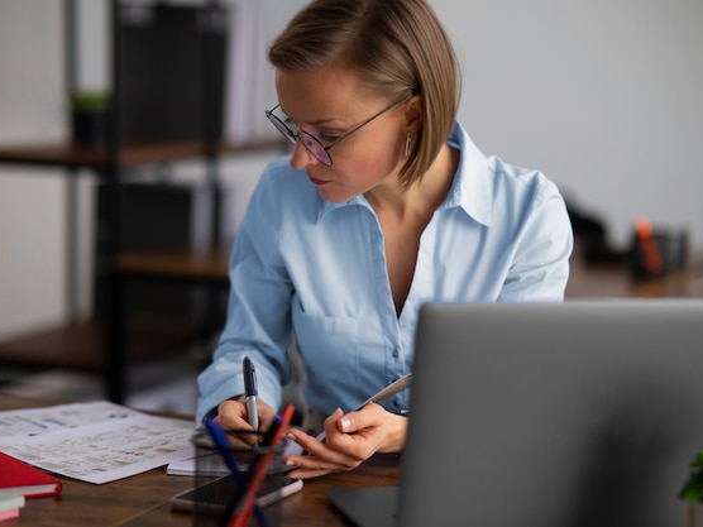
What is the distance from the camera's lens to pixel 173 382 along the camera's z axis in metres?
3.98

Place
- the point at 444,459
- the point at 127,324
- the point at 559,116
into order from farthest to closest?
the point at 559,116, the point at 127,324, the point at 444,459

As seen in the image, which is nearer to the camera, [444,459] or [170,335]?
[444,459]

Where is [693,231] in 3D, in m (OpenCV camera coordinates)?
(1.50, -0.14, 4.86)

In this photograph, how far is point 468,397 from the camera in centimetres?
102

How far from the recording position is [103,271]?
4.11 meters

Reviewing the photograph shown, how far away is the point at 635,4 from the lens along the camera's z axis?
4.81 metres

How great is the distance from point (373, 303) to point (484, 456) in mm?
706

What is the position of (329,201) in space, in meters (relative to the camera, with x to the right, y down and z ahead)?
(-0.03, -0.10, 1.71)

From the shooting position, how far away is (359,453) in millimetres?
1360

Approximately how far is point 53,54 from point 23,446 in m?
3.48

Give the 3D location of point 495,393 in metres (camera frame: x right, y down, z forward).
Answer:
(0.13, 0.12, 1.03)

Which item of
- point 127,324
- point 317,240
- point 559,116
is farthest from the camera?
point 559,116

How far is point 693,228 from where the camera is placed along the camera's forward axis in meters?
4.86

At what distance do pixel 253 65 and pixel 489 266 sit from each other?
2.53 metres

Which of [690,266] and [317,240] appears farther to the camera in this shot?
[690,266]

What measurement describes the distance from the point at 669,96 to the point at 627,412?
13.2 ft

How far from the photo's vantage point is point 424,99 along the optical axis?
5.30ft

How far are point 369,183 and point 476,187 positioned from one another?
19 centimetres

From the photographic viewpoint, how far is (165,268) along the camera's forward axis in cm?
345

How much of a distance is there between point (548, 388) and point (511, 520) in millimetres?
134

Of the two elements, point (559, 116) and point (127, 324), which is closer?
point (127, 324)

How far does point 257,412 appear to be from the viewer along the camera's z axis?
58.8 inches
